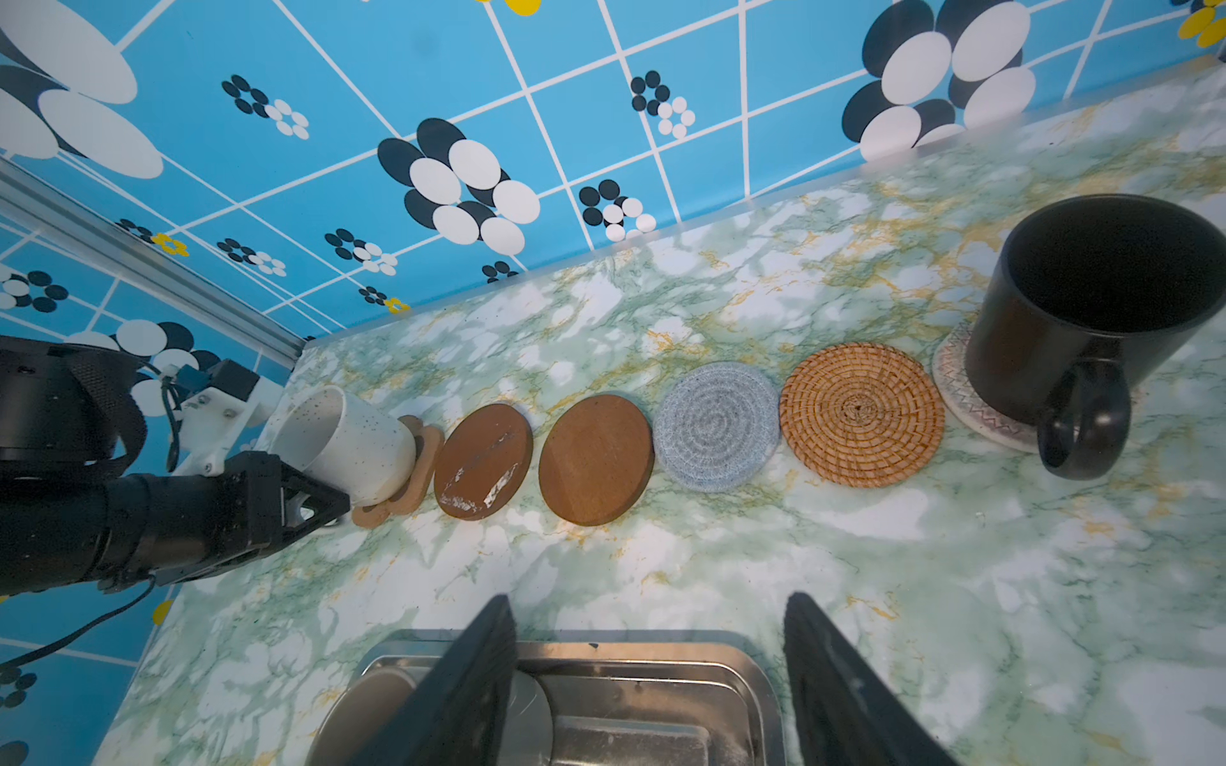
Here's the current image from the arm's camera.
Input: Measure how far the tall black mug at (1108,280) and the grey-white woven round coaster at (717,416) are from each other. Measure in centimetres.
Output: 24.2 cm
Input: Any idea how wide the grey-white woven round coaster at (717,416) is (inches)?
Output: 4.2 in
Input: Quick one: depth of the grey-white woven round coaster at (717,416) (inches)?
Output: 13.7 in
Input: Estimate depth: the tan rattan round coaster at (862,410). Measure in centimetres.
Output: 30.8 cm
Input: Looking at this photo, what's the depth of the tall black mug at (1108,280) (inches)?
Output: 9.4 in
